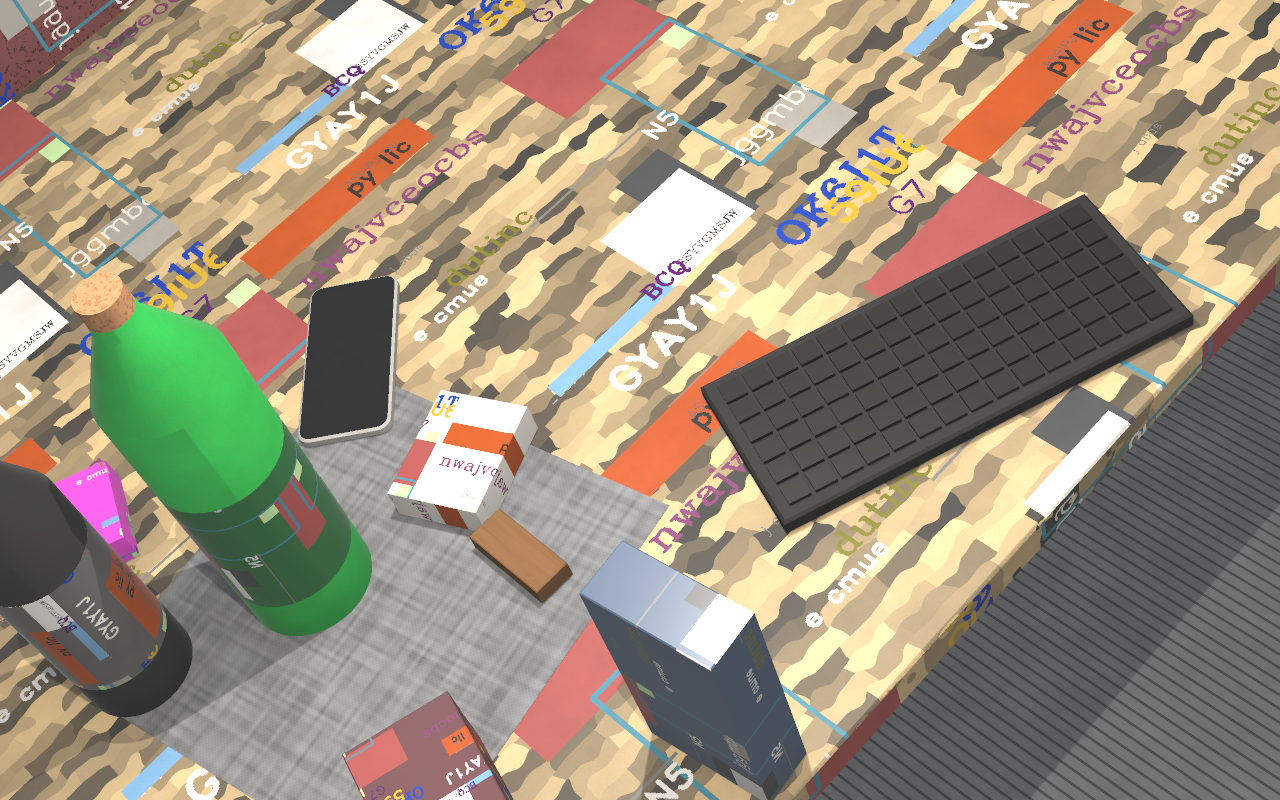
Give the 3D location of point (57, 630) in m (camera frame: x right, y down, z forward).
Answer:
(-0.357, 0.141, 1.089)

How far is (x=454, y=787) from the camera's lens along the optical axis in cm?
102.0

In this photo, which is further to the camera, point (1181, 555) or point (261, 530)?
point (1181, 555)

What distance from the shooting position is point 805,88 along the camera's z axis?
137.8cm

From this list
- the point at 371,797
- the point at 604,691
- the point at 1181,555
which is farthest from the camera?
the point at 1181,555

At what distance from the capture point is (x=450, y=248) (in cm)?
136.7

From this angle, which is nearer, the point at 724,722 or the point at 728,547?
the point at 724,722

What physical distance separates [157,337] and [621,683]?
1.162 feet

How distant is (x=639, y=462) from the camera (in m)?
1.206

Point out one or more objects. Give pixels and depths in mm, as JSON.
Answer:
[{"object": "keyboard", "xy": [942, 360], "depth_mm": 1175}]

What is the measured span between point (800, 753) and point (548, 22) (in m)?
0.714

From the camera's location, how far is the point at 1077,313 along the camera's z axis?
117.2cm

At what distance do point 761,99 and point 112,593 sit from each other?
617 millimetres

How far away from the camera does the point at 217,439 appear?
3.362 ft

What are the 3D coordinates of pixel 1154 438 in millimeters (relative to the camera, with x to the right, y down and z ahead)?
(562, 42, 1940)

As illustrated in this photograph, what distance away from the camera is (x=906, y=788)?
5.813 feet

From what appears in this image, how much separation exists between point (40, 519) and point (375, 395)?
30.1 cm

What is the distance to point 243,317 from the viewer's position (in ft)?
4.512
